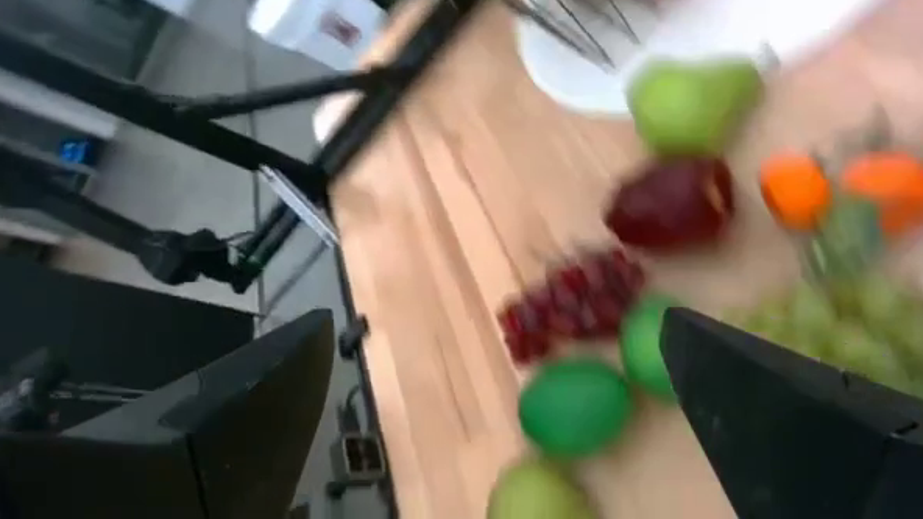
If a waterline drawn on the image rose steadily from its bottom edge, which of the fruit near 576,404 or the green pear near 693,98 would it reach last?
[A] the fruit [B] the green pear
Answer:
[B]
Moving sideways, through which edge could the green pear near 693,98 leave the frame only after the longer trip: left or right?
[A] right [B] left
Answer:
[B]
